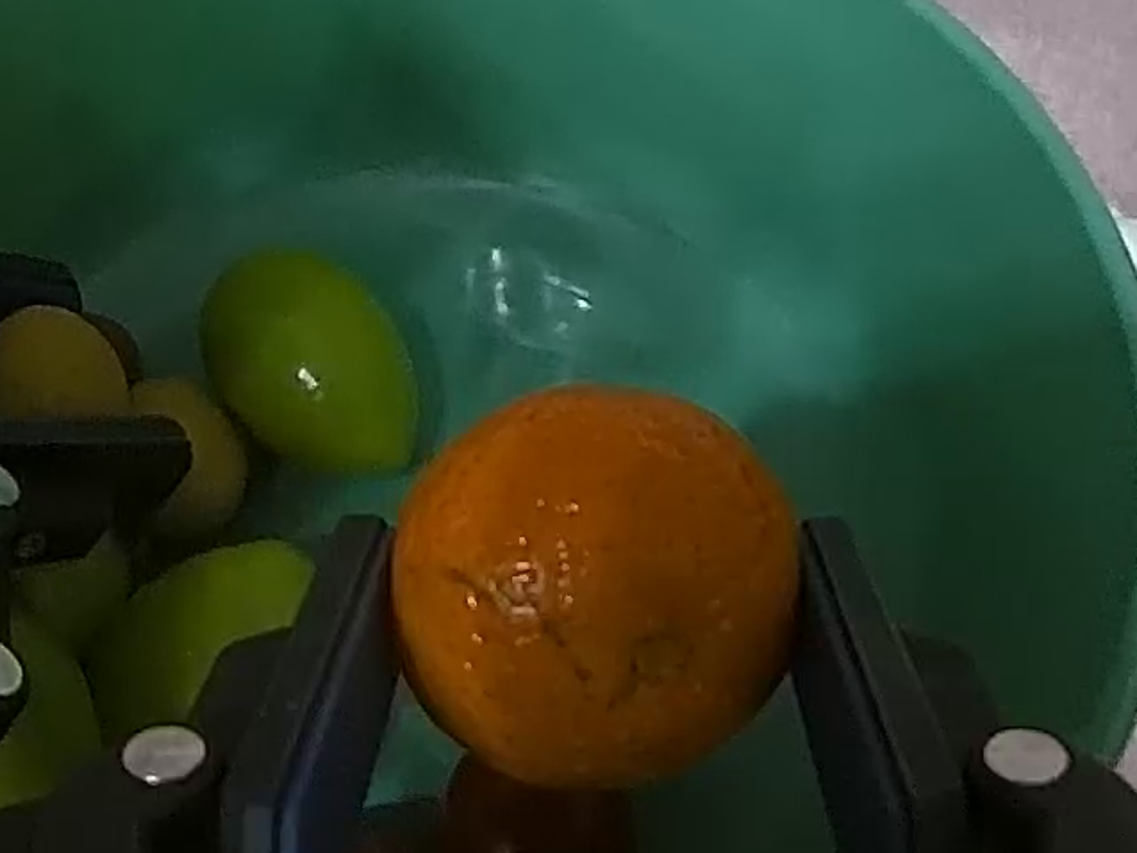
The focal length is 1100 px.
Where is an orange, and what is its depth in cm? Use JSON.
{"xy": [593, 568], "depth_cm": 9.5}
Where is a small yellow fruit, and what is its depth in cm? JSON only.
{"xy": [47, 366], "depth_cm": 14.4}
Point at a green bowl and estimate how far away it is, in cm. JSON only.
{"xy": [602, 116], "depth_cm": 21.3}
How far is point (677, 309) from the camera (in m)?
0.211
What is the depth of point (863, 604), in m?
0.095
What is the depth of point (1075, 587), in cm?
12.1
